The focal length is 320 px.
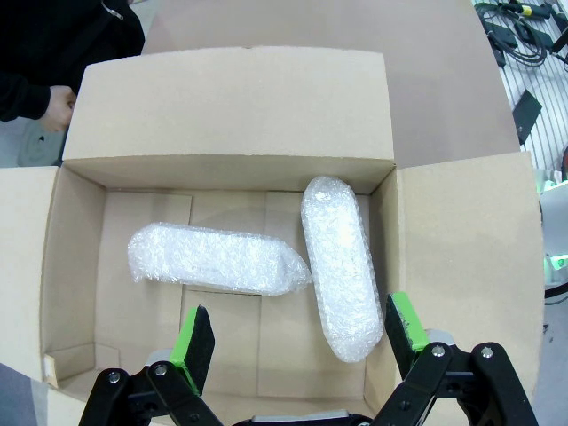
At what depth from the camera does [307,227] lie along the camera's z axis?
29.9 centimetres

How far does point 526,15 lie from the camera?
0.592 m

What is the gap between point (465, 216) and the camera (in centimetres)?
24.1

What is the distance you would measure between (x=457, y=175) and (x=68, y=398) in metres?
0.431

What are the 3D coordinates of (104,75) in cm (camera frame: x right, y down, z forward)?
(-20.1, -15.8, 29.9)

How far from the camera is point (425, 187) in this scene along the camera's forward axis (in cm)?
26.6

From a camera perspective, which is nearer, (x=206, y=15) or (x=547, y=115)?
(x=206, y=15)

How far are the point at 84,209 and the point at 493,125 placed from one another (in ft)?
1.880

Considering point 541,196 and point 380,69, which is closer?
point 380,69

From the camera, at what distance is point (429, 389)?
2.81 inches

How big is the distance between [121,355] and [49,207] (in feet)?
0.662

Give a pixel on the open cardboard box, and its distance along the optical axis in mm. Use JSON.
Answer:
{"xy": [232, 106], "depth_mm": 288}

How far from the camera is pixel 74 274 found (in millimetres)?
319

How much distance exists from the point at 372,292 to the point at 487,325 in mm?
110

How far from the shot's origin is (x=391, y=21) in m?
0.435

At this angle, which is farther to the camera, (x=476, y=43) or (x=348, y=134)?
(x=476, y=43)

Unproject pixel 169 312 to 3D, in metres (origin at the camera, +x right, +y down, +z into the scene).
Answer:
(-0.134, 0.114, 0.355)

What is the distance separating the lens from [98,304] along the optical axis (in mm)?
357
